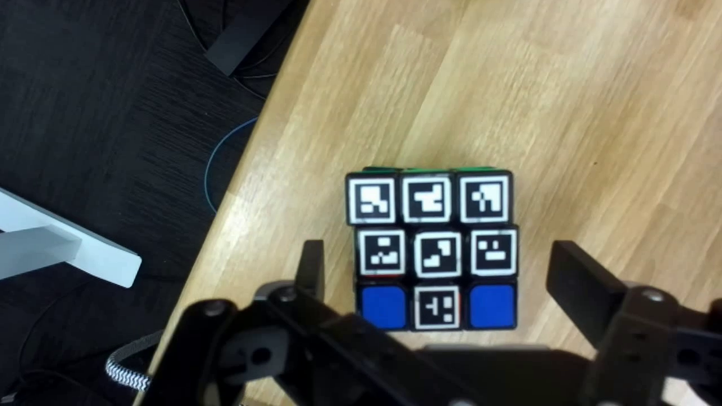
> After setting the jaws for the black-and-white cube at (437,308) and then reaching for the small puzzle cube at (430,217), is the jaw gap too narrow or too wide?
too narrow
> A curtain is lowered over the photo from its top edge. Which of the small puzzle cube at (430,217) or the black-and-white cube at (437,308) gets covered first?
the small puzzle cube
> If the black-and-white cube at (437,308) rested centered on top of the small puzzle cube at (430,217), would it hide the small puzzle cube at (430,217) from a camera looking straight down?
no
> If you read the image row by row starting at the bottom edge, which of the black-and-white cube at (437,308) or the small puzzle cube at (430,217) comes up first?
the black-and-white cube
